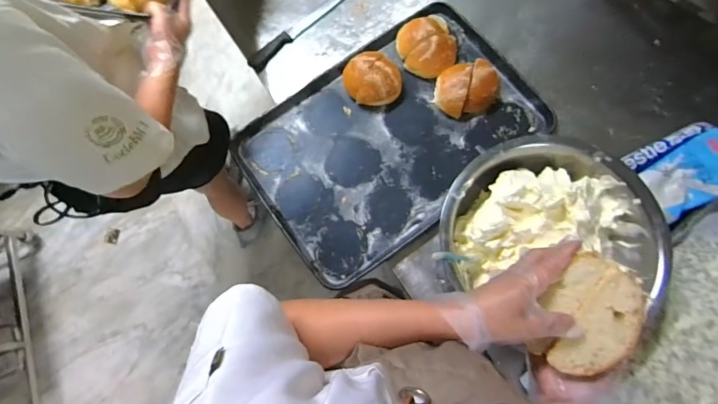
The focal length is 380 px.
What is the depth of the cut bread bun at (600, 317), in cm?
40.6
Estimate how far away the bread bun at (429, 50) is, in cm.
82.3
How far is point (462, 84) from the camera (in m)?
0.771
